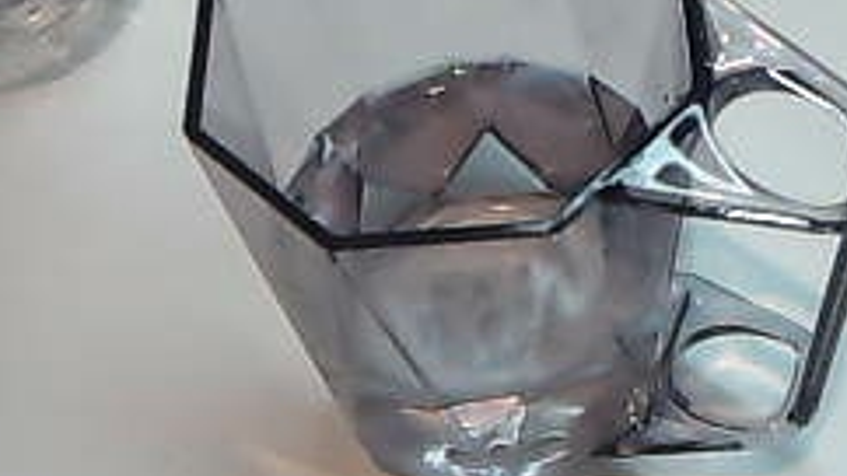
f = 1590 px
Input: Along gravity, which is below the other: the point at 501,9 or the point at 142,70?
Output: The point at 142,70
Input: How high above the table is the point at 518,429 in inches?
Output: 1.2 inches
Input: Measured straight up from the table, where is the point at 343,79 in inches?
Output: 2.6 inches
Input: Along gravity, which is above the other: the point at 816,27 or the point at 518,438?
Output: The point at 518,438
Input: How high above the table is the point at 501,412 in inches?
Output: 1.5 inches
